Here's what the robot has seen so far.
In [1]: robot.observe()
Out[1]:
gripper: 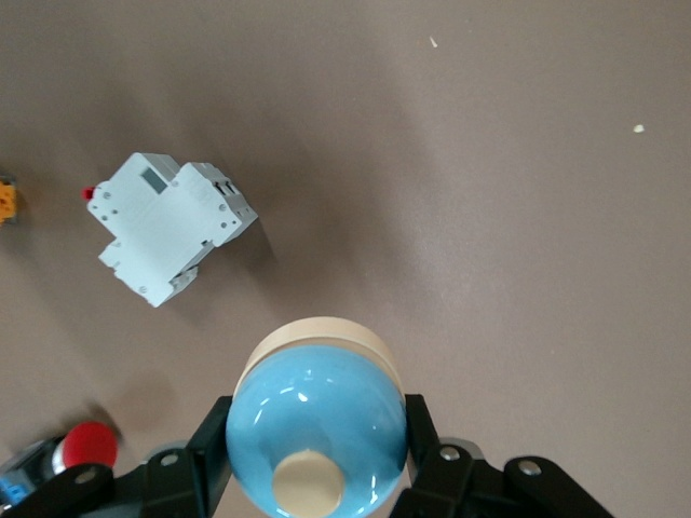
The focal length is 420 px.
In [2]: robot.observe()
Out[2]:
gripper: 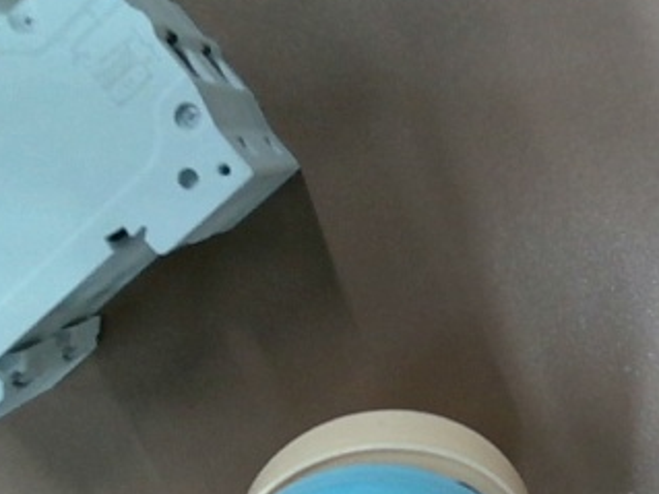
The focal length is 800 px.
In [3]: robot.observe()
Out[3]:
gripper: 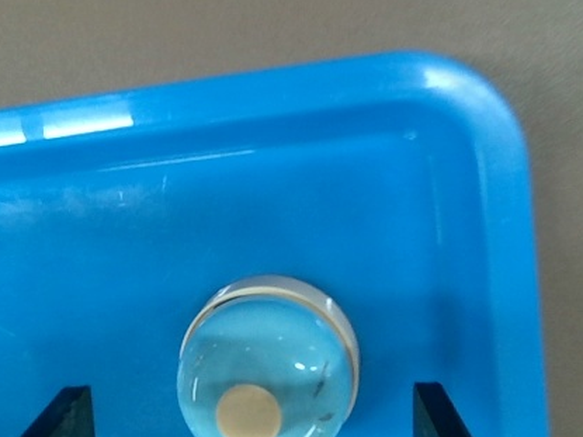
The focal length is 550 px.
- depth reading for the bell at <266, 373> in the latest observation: 6.7 in
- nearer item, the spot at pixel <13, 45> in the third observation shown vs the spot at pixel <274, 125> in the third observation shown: the spot at pixel <274, 125> in the third observation shown
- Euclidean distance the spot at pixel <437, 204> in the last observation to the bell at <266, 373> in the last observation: 3.2 in
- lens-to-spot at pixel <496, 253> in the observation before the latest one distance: 6.1 in
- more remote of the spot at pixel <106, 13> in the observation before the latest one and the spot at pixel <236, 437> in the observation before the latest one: the spot at pixel <236, 437> in the observation before the latest one
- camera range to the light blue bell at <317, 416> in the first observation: 4.6 in
